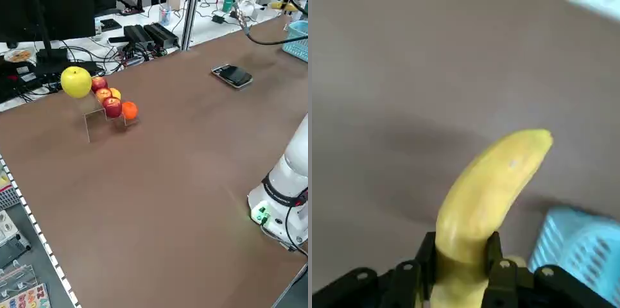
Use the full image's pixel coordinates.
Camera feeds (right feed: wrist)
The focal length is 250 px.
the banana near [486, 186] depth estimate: 14.1 centimetres
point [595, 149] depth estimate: 43.2 centimetres
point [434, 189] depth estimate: 44.3 centimetres
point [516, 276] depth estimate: 10.0 centimetres
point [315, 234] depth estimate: 45.2 centimetres
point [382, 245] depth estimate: 45.4 centimetres
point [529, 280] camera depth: 10.3 centimetres
